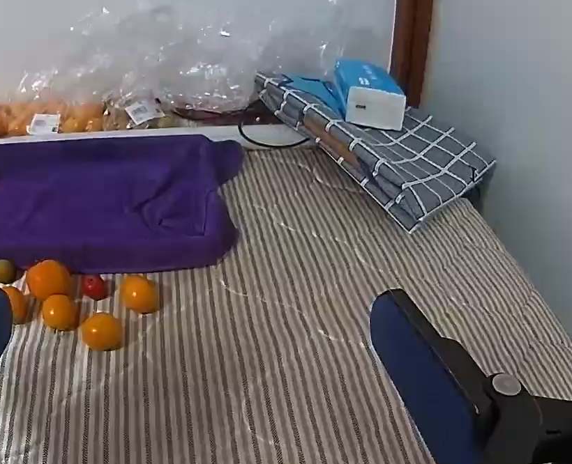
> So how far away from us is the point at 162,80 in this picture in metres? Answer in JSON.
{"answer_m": 0.603}
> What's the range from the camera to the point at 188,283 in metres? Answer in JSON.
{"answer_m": 0.410}
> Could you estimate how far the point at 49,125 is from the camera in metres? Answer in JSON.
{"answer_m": 0.561}
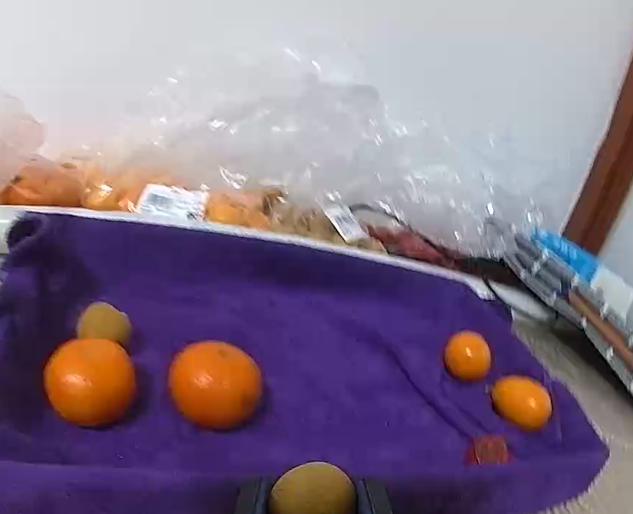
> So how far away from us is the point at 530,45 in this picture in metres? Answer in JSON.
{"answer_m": 0.528}
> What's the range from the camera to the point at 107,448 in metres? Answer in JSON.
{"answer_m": 0.155}
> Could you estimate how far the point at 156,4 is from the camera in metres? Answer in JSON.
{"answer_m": 0.372}
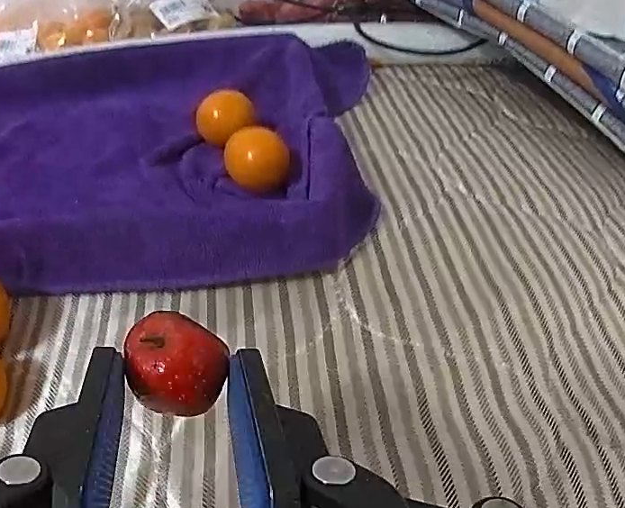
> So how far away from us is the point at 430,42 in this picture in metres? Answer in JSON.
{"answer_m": 0.398}
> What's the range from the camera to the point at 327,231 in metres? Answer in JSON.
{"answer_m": 0.236}
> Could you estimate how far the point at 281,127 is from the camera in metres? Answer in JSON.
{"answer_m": 0.321}
